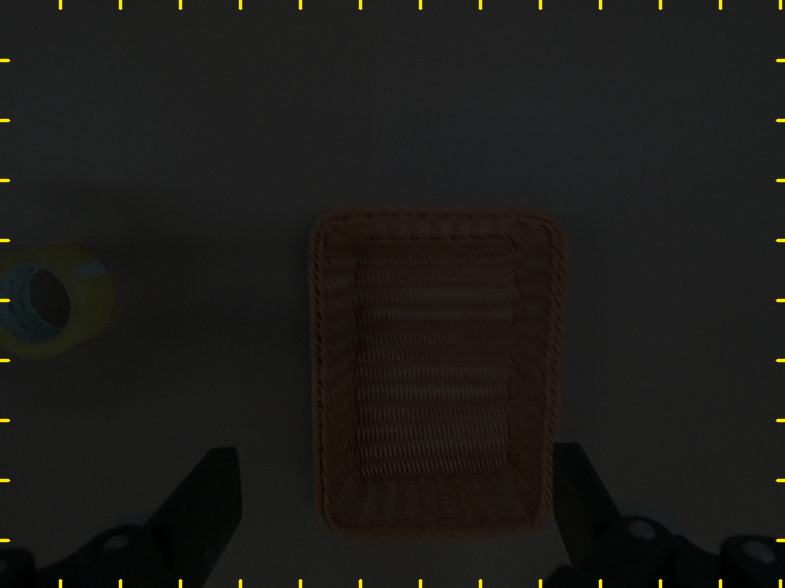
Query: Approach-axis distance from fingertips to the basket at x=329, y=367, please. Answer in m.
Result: 0.357
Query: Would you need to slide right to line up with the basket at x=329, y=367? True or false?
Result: False.
